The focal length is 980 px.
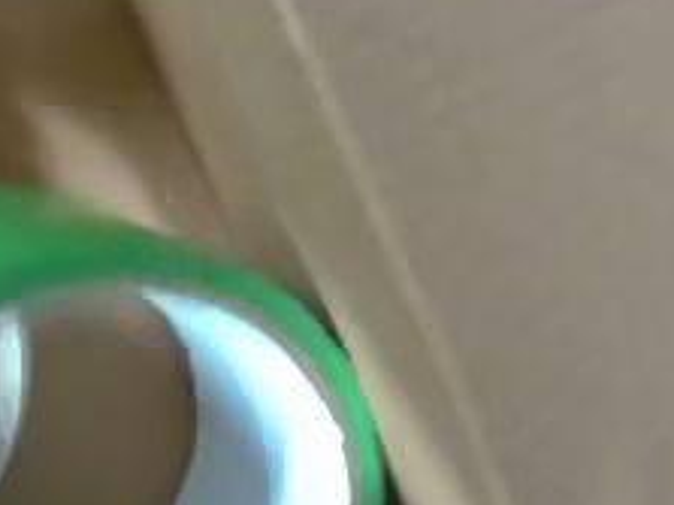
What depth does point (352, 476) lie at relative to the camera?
138 millimetres

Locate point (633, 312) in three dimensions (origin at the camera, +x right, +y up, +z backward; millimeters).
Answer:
(35, -7, -117)

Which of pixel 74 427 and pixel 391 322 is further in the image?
pixel 74 427

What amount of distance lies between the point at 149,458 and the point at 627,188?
0.355ft

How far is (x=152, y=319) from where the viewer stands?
0.617ft

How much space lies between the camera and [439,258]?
0.333 ft

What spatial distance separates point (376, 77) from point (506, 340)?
30mm

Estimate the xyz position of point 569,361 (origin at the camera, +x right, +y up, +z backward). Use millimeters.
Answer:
(26, -12, -109)

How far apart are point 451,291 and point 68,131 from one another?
0.348ft

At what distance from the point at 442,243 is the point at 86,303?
10.2 cm

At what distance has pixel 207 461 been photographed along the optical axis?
7.26 inches

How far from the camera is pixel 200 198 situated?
189 mm

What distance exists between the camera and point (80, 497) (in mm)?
184

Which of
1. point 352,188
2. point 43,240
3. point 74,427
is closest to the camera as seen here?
point 352,188

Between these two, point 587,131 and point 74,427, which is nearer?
point 587,131

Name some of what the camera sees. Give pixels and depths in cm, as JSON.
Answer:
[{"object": "inner wall", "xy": [615, 270], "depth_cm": 11.7}]

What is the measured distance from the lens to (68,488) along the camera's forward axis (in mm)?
184

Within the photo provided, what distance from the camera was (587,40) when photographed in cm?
12.3
